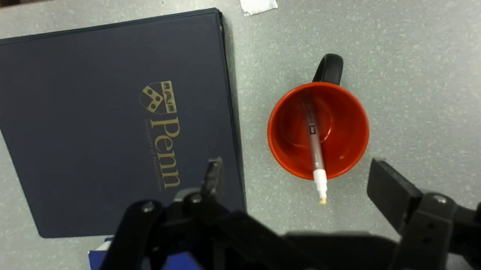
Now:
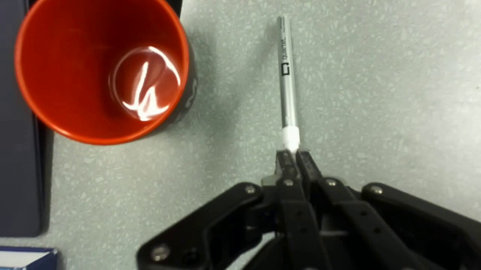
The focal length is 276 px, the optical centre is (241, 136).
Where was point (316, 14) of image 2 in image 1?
[422, 52]
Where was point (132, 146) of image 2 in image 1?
hidden
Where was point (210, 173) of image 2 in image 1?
[350, 175]
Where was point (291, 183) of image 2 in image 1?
on the gripper
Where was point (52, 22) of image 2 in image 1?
[277, 111]
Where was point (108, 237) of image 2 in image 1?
[286, 221]
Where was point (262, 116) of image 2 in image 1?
[385, 133]
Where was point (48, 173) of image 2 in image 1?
[243, 185]
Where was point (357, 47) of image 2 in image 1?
[457, 73]
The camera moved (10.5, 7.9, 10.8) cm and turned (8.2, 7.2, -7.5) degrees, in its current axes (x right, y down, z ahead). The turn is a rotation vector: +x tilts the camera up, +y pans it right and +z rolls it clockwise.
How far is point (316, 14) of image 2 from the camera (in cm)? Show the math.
In image 1: (422, 52)
Lens distortion: small
Without the rotation = (422, 52) rotated by (-8.2, -7.2, 7.5) degrees = (378, 117)
Shift in y = 117 − 14 = 103 px
Pixels from centre = 117 − 136 = -19 px
Depth = (focal length × move down − pixels from centre × move ahead) / shift = (276 × 7.9 − (-19) × 10.8) / 103 = (2180.4 − (-205.2)) / 103 = 2385.6 / 103 = 23.2 cm
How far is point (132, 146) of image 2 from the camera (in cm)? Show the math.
In image 1: hidden, so can't triangulate
Depth ≈ 22.6 cm
